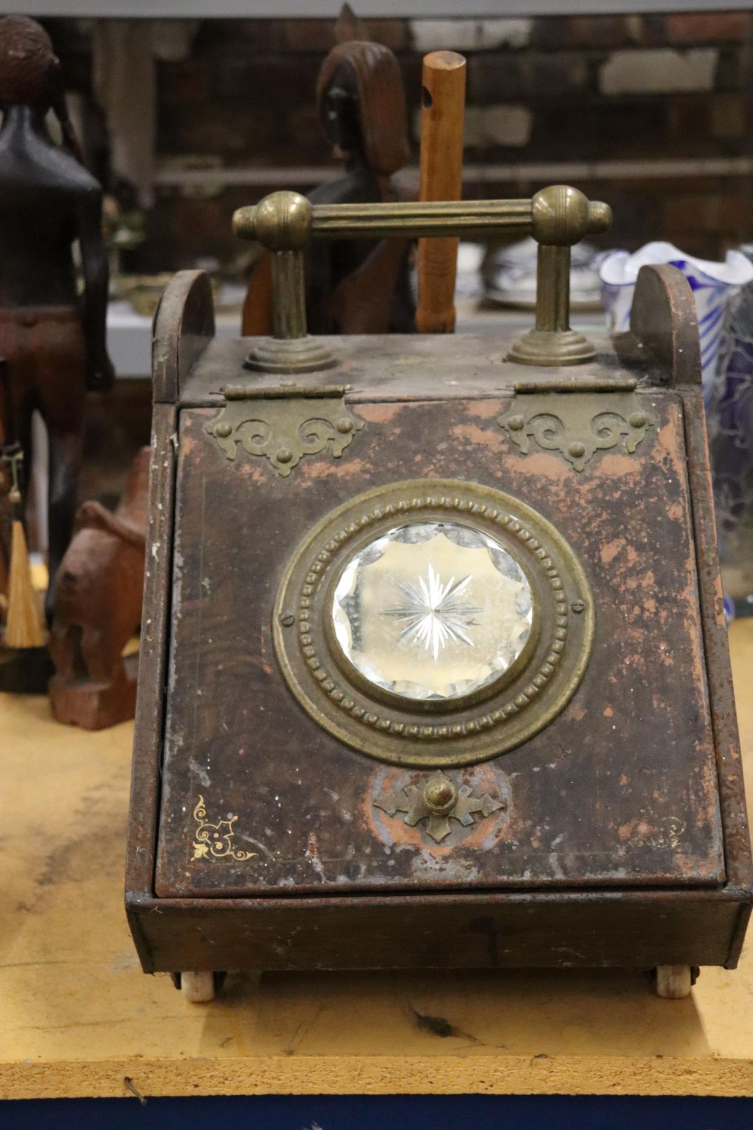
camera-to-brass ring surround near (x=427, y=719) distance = 91.8 centimetres.
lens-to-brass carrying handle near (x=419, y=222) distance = 104.6 centimetres.
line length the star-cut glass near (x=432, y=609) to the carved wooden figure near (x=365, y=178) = 48.5 centimetres.
